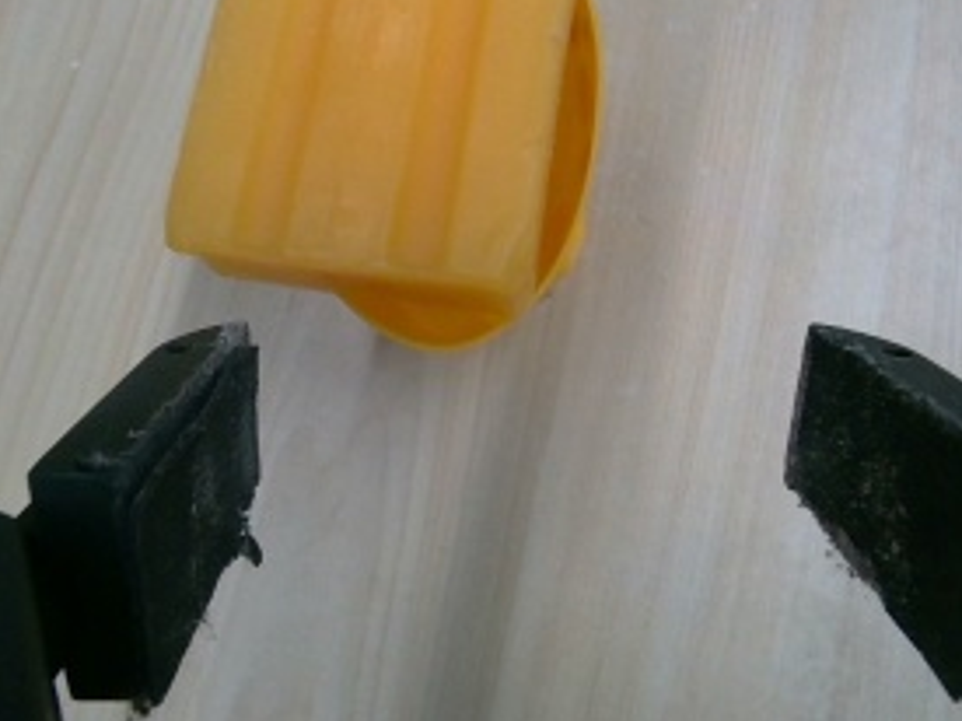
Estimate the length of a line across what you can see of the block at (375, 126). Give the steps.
Real size: about 8.4 cm
Edge pixels: (187, 126), (596, 126)
Size in the image = 596 - 187 = 409 px
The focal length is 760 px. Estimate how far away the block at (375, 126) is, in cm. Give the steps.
Distance from the camera = focal length * real size / size in the image = 760 * 8.4 / 409 = 15.6 cm
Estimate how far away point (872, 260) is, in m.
0.21
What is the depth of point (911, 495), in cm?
7.8
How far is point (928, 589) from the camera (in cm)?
7.5
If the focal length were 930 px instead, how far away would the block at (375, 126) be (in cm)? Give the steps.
Distance from the camera = focal length * real size / size in the image = 930 * 8.4 / 409 = 19.1 cm
